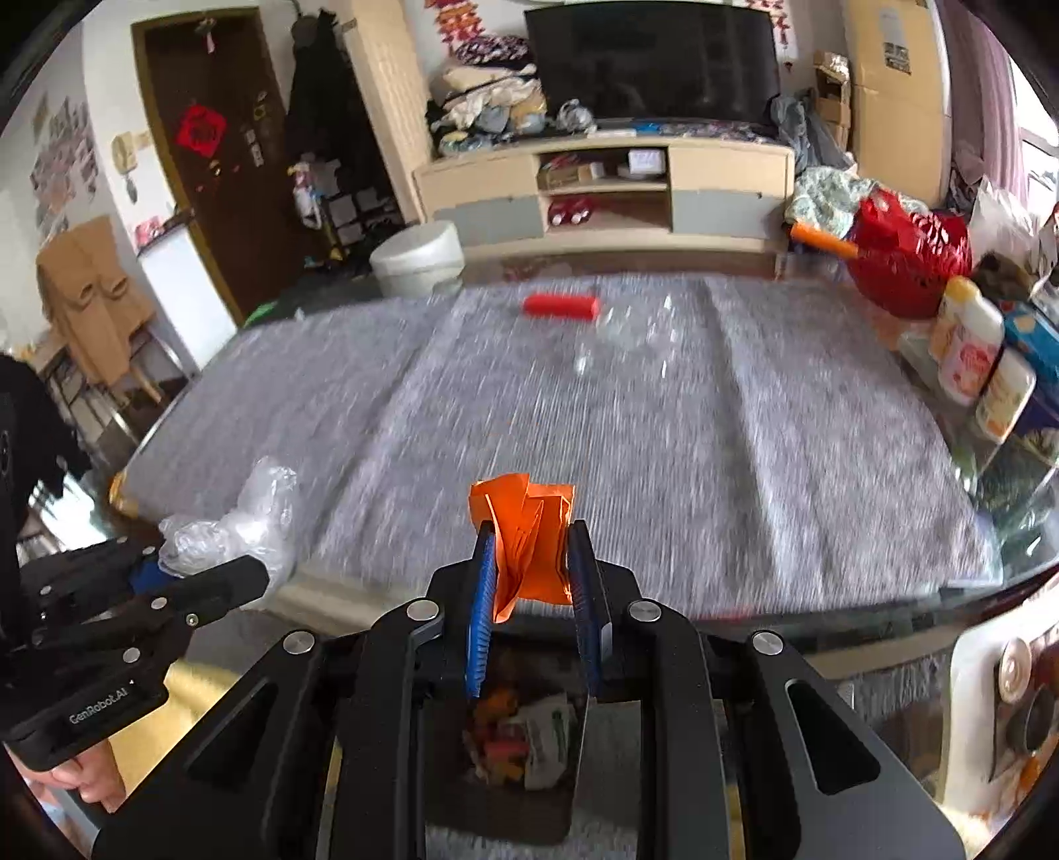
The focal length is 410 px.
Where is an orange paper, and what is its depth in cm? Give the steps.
Pixel: (527, 515)
Endpoints: (515, 473), (544, 601)
Apparent size = √((544 - 515)² + (601 - 473)²) = 131 px
Physical size ≈ 4.3 cm
Distance = focal length × physical size / apparent size = 410 × 4.3 / 131 = 13.5 cm
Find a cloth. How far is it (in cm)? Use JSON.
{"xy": [729, 479], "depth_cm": 24.8}
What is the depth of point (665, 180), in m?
1.248
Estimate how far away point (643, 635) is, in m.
0.072
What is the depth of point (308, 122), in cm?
142.2
